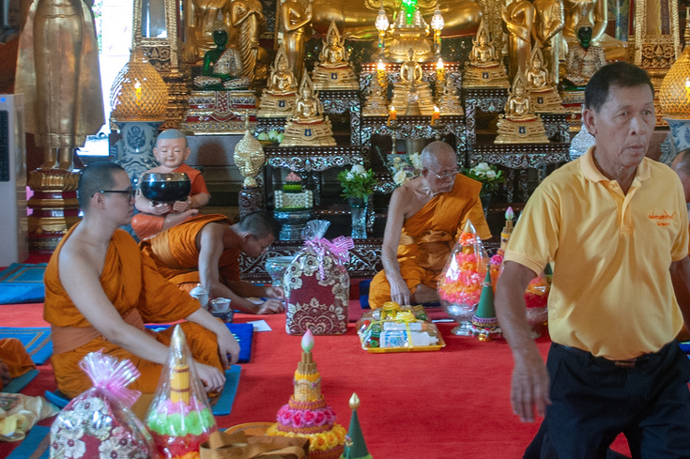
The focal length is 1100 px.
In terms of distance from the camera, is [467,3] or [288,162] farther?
[467,3]

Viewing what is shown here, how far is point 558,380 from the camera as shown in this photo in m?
3.10

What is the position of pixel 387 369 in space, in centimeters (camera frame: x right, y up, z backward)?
(18, -58, -464)

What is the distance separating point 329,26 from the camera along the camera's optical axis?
304 inches

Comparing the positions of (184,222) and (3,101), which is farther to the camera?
(3,101)

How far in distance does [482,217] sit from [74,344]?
222 cm

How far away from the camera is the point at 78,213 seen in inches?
286

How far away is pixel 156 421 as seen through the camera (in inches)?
125

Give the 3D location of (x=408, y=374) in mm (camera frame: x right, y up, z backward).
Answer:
(265, -589, -4569)

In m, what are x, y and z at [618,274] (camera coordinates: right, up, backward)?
(0.74, -0.12, -2.98)

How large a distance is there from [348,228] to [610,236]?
12.8 ft

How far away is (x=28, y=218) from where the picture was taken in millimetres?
7329

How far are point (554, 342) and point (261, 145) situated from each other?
373cm

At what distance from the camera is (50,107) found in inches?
286

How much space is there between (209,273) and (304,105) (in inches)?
69.3

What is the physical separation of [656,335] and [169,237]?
9.60 feet

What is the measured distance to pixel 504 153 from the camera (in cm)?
685

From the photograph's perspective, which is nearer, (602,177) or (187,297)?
(602,177)

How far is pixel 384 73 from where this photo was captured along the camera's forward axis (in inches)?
277

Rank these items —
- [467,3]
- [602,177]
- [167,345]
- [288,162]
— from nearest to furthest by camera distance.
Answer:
[602,177], [167,345], [288,162], [467,3]

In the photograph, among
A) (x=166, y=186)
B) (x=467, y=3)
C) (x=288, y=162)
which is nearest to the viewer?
(x=166, y=186)

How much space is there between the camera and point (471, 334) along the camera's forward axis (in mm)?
5124

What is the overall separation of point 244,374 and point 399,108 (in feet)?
8.79
